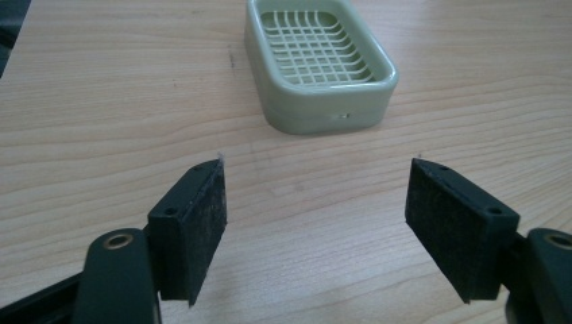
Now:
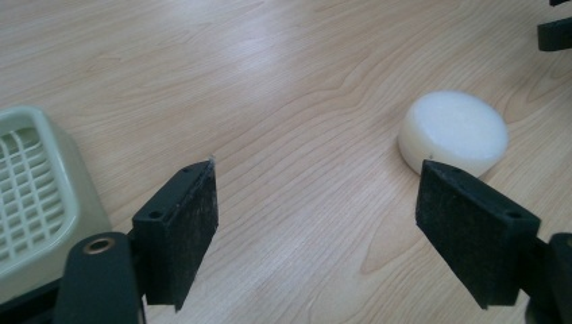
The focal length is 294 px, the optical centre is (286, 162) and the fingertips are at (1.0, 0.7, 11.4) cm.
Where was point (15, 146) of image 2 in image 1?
[314, 23]
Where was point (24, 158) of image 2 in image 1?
[323, 33]
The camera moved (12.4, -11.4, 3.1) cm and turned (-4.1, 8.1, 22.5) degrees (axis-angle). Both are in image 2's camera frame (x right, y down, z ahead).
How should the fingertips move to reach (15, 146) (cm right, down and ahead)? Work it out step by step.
Match in image 1: (314, 23)
Lens distortion: small
Without the rotation = (314, 23) rotated by (4.1, -8.1, -22.5) degrees = (211, 3)
Disparity in x = 211 − 15 = 196 px
Pixels from centre = 211 − 286 = -75 px
Depth = (focal length × move right − pixels from centre × move ahead) ÷ disparity = (294 × 12.4 − (-75) × 3.1) ÷ 196 = (3645.6 − (-232.5)) ÷ 196 = 3878.1 ÷ 196 = 19.8 cm
Right of the camera ≈ -18.4 cm
Down from the camera ≈ -1.1 cm
Offset = (right, down, depth) − fingertips = (-18.4, -1.1, 19.8) − (1.0, 0.7, 11.4) = (-19.4, -1.8, 8.4) cm
Would the fingertips close on that exact spot? no
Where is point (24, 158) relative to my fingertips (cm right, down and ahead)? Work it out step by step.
Match in image 1: (323, 33)
Lens distortion: small
Without the rotation = (323, 33) rotated by (4.1, -8.1, -22.5) degrees = (224, 11)
Disparity in x = 224 − 24 = 200 px
Pixels from centre = 224 − 286 = -62 px
Depth = (focal length × move right − pixels from centre × move ahead) ÷ disparity = (294 × 12.4 − (-62) × 3.1) ÷ 200 = (3645.6 − (-192.2)) ÷ 200 = 3837.8 ÷ 200 = 19.2 cm
Right of the camera ≈ -17.3 cm
Down from the camera ≈ -0.2 cm
Offset = (right, down, depth) − fingertips = (-17.3, -0.2, 19.2) − (1.0, 0.7, 11.4) = (-18.3, -0.9, 7.8) cm
Would the fingertips close on that exact spot? no
